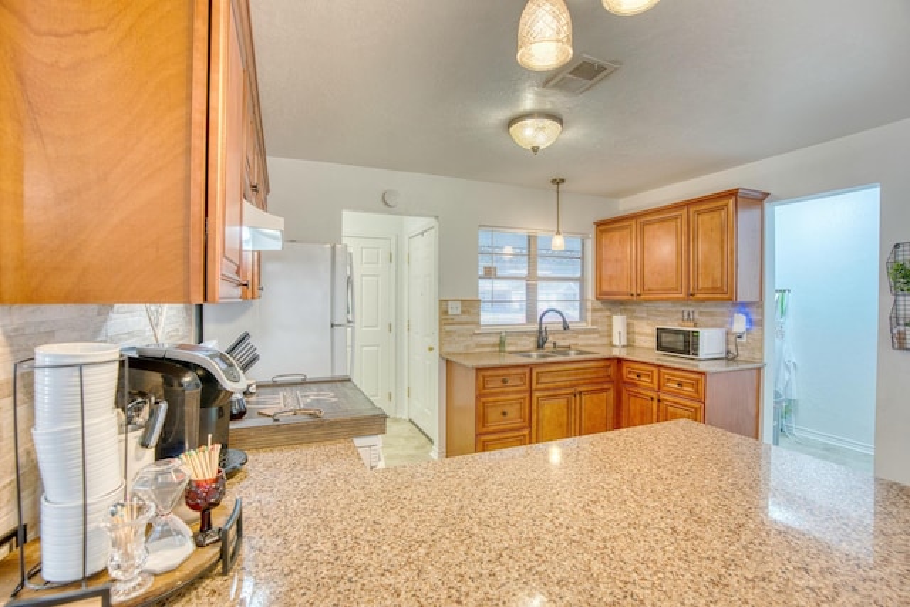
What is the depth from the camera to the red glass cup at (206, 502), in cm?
78.1
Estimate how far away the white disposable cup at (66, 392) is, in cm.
64.0
